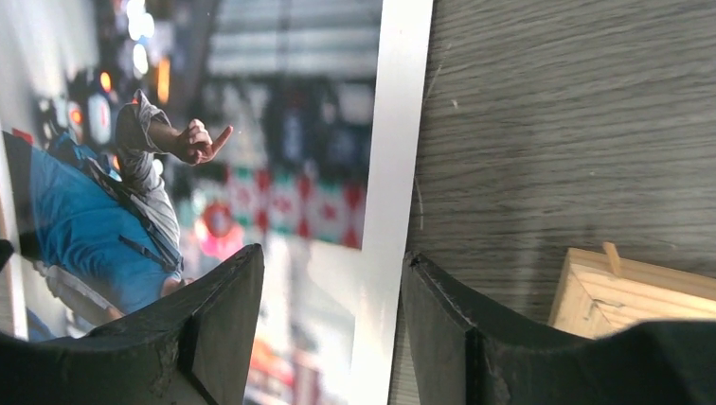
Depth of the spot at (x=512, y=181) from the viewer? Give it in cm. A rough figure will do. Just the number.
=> 13
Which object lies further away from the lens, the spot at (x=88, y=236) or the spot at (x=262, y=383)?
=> spot at (x=88, y=236)
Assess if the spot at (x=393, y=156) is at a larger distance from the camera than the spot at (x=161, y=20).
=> Nope
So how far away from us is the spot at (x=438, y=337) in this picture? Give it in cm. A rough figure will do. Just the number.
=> 10
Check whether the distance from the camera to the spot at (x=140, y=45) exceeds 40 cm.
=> Nope
